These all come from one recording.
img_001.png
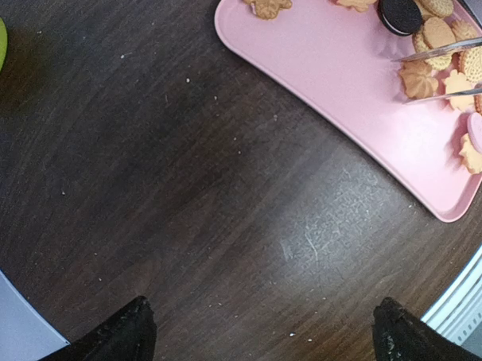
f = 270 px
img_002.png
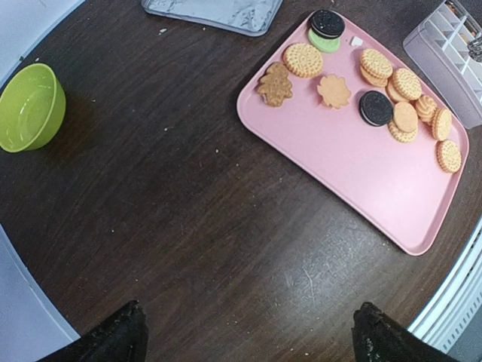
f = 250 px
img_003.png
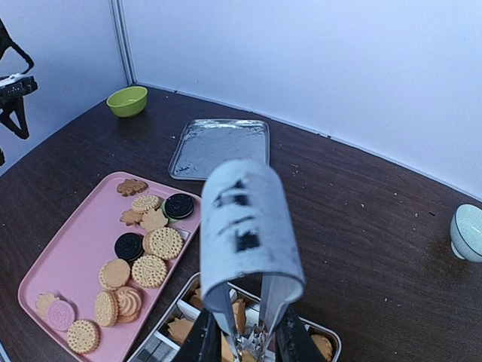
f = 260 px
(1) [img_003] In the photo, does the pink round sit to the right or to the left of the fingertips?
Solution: left
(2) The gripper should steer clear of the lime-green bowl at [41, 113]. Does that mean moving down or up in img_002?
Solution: down
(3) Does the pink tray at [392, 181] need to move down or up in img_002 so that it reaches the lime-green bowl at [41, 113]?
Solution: up
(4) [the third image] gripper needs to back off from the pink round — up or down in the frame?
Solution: up
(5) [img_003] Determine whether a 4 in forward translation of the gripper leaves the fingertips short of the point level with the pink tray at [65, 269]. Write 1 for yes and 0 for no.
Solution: 1
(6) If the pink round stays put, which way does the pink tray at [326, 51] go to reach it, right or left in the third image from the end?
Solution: right
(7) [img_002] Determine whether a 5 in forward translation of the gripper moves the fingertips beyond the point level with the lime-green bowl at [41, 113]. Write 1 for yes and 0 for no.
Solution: 0
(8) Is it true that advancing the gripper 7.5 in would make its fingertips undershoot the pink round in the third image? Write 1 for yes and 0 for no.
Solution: 0
